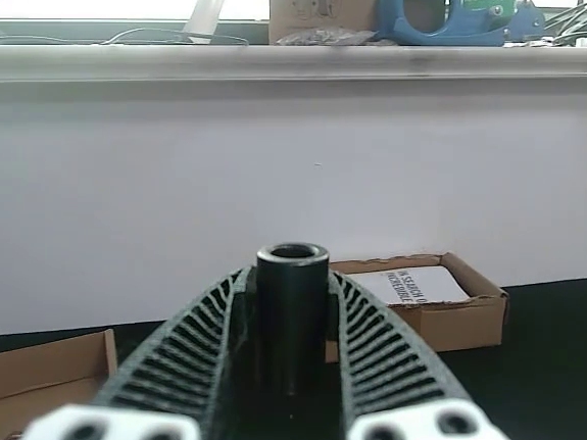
Quick check: how far is the black sleeve at (293,318) from the spot at pixel (584,226) (centimeters)? Leave out the unit. -> 54.4
The spot at pixel (570,225) or the spot at pixel (360,52): which one is nearer the camera? -> spot at pixel (360,52)
Is the black sleeve at (293,318) out past 30 centimeters from the camera? -> No
